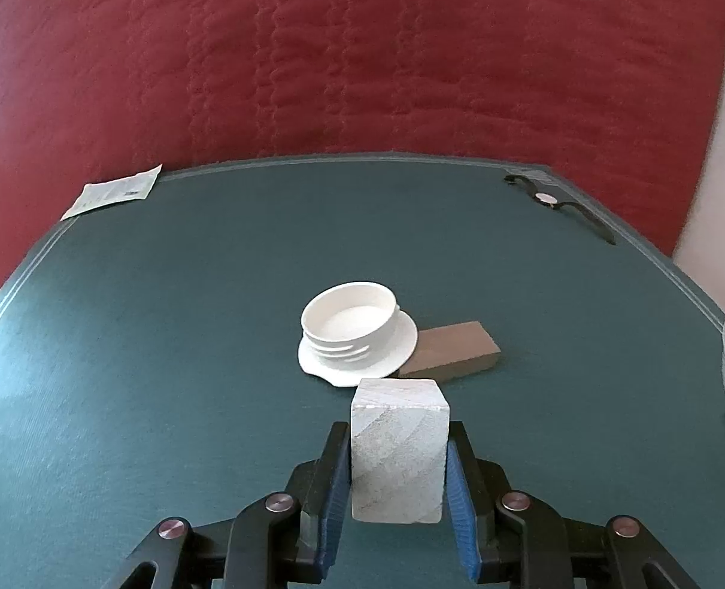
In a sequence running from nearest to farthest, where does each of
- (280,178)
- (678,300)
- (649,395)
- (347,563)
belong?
1. (347,563)
2. (649,395)
3. (678,300)
4. (280,178)

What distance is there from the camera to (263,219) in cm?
34.0

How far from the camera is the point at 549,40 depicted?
0.437 meters

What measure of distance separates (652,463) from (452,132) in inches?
20.38

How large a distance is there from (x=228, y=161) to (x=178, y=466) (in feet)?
1.509

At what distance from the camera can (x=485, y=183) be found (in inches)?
17.66

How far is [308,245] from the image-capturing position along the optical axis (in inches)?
11.83

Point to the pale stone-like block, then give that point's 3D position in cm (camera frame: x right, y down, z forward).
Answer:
(398, 449), at (1.0, 4.6, 10.3)

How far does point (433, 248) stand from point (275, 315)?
5.69 inches

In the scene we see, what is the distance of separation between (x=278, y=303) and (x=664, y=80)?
821 millimetres

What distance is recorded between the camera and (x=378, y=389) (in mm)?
119

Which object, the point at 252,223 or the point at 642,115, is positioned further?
the point at 642,115

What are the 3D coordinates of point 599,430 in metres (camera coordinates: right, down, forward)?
(0.127, 0.071, 0.160)

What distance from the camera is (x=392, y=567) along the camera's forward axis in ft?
0.366

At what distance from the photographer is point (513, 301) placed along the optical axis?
0.820ft

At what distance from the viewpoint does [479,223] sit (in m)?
0.349

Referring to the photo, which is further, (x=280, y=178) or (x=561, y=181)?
(x=561, y=181)

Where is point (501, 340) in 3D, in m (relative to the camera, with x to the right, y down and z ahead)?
(0.086, 0.028, 0.216)
